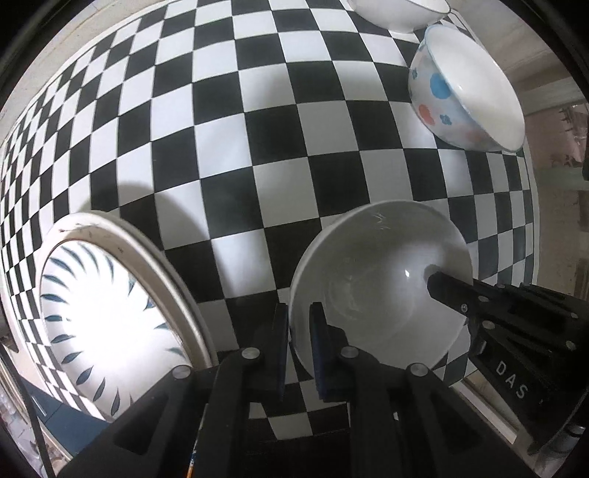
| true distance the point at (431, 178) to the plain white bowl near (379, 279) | 10.2 cm |
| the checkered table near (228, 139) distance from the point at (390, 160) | 12.6 cm |
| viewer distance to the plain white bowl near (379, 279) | 15.2 cm |
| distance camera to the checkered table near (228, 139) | 14.9 cm |
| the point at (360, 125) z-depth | 15.4 cm |
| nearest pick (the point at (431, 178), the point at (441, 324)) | the point at (441, 324) |
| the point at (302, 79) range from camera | 14.6 cm |
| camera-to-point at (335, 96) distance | 15.0 cm |
